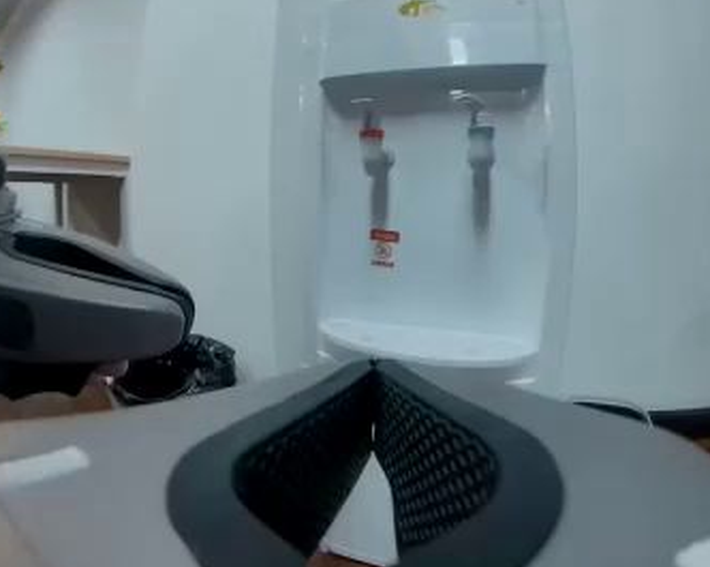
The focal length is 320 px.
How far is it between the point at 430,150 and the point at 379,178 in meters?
0.07

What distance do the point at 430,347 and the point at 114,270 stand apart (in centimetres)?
27.4

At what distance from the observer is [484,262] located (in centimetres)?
32.2

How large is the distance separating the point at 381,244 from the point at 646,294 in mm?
604

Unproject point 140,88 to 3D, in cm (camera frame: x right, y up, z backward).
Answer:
(-60.3, 49.1, -68.8)

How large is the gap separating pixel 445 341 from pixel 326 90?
0.30m

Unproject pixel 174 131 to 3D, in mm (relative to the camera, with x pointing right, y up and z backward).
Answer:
(-438, 337, -656)

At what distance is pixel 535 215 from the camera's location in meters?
0.28

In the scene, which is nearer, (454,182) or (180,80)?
(454,182)

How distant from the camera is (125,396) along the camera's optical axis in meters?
0.47

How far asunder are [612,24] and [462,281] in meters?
0.69

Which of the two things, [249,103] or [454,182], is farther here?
[249,103]

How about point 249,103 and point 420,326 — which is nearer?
point 420,326

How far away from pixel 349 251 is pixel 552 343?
0.24 metres

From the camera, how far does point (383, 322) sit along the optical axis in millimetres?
379

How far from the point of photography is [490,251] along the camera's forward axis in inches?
12.46

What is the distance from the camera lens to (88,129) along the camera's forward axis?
3.023 feet

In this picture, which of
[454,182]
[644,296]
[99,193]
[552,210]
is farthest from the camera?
[99,193]

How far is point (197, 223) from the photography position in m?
0.68

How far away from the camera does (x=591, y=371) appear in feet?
2.01

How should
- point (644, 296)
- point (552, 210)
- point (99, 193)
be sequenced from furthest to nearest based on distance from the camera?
point (99, 193)
point (644, 296)
point (552, 210)

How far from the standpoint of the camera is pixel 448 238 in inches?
13.04

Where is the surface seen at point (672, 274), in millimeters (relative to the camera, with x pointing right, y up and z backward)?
(654, -21, -501)
